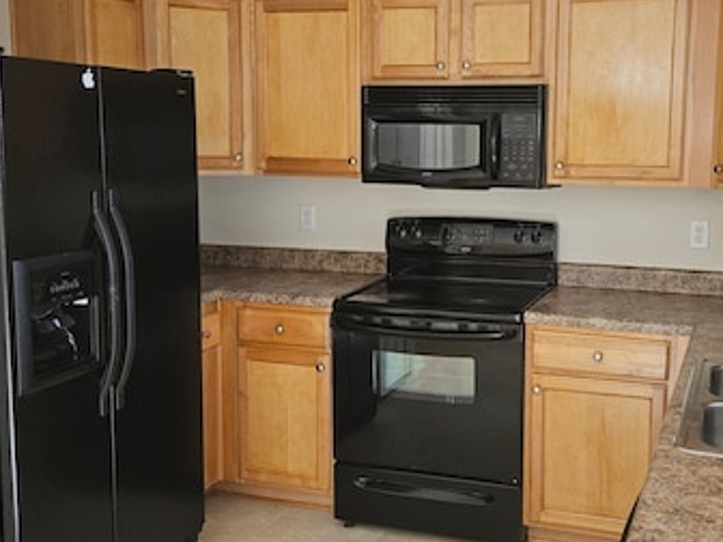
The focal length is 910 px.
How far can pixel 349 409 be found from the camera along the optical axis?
351 cm

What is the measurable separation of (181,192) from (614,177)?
5.16 ft

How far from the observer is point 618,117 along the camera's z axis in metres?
3.30

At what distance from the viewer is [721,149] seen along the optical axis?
314 centimetres

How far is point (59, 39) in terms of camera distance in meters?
3.40

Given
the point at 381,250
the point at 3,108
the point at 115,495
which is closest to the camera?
the point at 3,108

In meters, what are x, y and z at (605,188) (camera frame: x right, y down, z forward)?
(1.00, -0.34, 3.64)

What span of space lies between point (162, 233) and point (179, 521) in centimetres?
101

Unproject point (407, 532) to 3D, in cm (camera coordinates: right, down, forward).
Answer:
(18, 101, 351)

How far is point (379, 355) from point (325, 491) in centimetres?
64

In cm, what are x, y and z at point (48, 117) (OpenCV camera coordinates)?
(-84, -42, 251)

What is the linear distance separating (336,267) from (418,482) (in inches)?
44.5

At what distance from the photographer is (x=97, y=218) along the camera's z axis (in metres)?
2.69

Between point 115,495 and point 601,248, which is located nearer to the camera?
point 115,495

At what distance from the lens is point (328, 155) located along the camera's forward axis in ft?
12.3

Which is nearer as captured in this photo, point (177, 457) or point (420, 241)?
point (177, 457)

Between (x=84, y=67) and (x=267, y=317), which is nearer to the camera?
(x=84, y=67)

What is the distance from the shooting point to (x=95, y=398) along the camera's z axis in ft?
9.04

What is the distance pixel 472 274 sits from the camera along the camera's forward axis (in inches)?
151

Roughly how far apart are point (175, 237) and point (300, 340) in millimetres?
746

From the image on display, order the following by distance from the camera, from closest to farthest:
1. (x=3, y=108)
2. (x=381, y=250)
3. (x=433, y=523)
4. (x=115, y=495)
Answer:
(x=3, y=108), (x=115, y=495), (x=433, y=523), (x=381, y=250)

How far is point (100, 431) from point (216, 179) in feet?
5.96

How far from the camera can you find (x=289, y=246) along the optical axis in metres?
4.25
